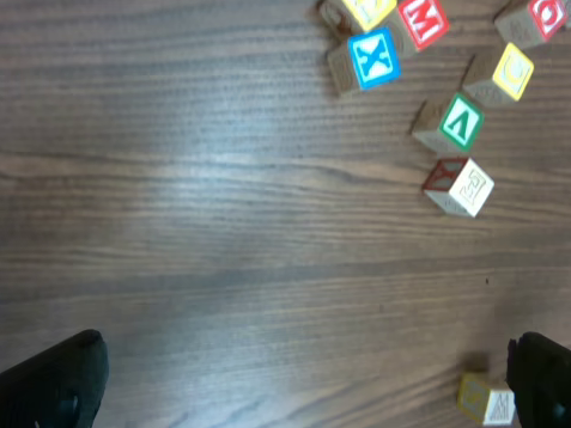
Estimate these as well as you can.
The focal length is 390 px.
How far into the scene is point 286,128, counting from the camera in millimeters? 248 millimetres
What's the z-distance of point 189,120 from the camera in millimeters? 230 millimetres
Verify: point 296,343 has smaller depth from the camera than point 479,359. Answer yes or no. Yes
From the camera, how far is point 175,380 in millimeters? 246 millimetres
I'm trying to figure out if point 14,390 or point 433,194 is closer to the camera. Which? Point 14,390
